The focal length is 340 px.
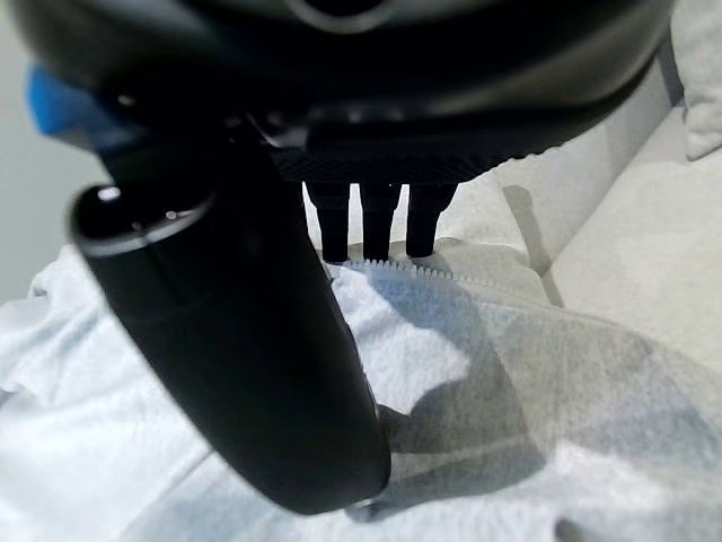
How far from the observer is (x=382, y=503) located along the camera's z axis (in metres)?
0.11

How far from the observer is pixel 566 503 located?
3.86 inches

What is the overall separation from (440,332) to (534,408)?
40 mm

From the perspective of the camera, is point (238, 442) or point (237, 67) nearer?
point (237, 67)

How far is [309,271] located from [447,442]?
8.1 centimetres

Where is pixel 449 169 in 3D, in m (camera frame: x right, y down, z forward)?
(0.018, -0.023, 0.068)

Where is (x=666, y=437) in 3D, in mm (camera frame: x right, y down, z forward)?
(98, 50, 108)

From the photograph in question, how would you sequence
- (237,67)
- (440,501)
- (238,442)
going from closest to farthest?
(237,67) → (238,442) → (440,501)

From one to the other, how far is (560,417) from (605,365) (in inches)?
1.08

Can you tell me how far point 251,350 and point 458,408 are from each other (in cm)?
8.2

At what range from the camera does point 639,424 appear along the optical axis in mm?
112

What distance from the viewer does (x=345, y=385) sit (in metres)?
0.08

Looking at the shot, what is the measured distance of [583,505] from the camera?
0.319 ft

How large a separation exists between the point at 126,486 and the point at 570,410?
179mm

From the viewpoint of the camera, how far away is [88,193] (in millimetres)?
57

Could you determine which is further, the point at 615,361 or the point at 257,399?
the point at 615,361

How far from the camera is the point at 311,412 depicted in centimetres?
7.3

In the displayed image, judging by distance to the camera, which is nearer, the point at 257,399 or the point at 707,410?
the point at 257,399

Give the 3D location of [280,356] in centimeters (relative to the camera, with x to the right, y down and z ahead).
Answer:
(-1.5, 1.4, 6.6)

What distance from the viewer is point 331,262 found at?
0.14 m

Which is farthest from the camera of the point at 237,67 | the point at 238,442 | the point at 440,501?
the point at 440,501

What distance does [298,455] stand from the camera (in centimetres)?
7.6

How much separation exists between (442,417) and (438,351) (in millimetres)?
22
